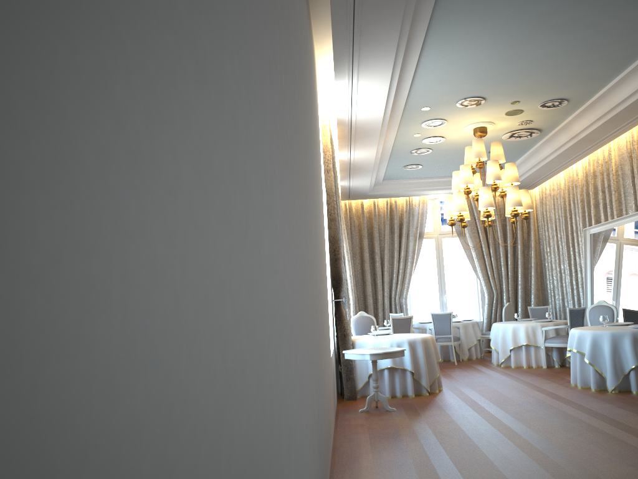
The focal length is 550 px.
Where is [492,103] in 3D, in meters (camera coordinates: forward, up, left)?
(8.51, 2.09, -2.67)

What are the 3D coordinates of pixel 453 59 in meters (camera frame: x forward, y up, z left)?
(6.86, 2.23, -1.67)

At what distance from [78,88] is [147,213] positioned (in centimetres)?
18

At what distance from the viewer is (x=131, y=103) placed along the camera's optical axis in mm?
578

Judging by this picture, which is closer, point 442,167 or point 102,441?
point 102,441

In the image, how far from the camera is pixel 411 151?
11.0m

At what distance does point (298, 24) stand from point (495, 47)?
12.7 feet

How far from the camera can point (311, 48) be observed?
223 inches

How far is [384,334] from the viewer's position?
29.7 feet

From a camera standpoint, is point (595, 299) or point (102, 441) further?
point (595, 299)

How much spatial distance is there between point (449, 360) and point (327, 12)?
8.66m

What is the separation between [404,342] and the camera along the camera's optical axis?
8.08 meters

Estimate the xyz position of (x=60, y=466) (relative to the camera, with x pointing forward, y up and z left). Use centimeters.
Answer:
(40, -16, 19)

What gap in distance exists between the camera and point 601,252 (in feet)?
33.9

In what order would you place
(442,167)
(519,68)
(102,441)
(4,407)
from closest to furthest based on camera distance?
(4,407)
(102,441)
(519,68)
(442,167)

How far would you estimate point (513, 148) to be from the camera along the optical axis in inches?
439

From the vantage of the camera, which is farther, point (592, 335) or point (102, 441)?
point (592, 335)

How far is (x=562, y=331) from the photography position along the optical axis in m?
10.6

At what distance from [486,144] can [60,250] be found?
11.1 metres

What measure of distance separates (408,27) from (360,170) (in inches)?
226

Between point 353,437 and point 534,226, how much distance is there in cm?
1017

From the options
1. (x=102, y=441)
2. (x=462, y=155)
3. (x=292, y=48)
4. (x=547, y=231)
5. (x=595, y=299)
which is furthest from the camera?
(x=547, y=231)

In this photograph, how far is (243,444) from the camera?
1073 mm
